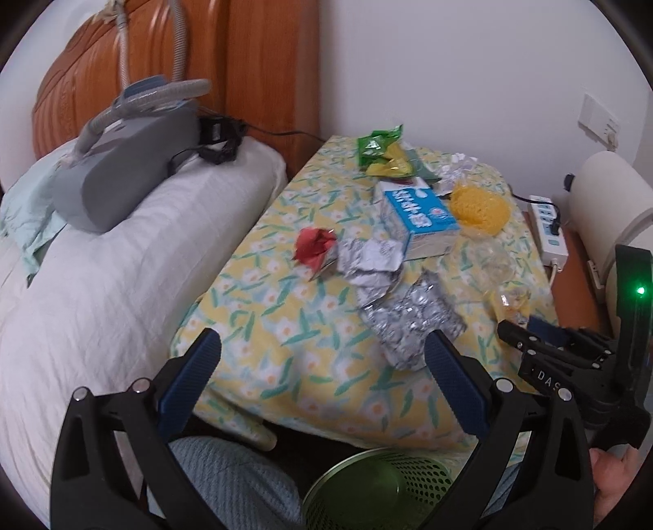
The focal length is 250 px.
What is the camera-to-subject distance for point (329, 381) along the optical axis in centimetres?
17.7

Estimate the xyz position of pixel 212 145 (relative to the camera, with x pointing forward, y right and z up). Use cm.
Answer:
(36.6, -18.8, 20.7)

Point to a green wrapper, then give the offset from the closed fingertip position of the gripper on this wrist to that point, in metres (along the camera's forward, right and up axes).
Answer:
[380, 143], offset (0.201, 0.086, 0.215)

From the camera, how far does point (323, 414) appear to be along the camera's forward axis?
6.56 inches

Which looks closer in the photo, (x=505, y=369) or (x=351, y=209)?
(x=505, y=369)

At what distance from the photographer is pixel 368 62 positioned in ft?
1.28

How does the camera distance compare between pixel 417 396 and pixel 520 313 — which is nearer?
pixel 417 396

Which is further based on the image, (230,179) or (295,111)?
(295,111)

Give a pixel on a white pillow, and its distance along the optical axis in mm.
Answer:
(123, 285), 179 mm

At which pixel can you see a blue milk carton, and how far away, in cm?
(420, 220), 23.9 cm

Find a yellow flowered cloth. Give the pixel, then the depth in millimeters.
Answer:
(286, 326), 208 millimeters

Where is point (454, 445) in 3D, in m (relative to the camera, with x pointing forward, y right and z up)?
(0.145, 0.108, -0.147)

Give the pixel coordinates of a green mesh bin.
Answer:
(384, 485)

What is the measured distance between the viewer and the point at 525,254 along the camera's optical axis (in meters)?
0.26

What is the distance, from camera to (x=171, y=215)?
24.1 centimetres

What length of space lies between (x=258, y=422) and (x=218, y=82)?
53.4 centimetres

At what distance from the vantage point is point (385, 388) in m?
0.17

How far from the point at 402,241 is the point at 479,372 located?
19.5cm

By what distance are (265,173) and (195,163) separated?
0.11m

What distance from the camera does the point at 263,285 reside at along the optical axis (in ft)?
0.78

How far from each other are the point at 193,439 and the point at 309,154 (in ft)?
1.65

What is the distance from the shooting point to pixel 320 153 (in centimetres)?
42.8

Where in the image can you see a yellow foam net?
[480,210]
